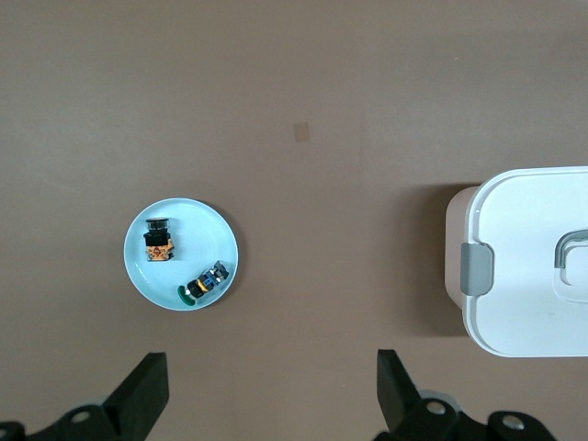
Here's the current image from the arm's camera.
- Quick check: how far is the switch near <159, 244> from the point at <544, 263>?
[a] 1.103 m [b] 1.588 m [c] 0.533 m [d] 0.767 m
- c
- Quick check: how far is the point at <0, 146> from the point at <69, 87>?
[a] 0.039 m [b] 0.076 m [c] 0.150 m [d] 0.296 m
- c
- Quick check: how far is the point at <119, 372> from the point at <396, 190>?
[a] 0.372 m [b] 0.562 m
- b
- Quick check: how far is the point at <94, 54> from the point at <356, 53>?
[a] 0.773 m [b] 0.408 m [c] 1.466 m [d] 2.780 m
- b
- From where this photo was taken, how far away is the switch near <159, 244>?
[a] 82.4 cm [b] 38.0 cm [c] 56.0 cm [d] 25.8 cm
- c
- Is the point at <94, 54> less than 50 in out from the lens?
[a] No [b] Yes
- b
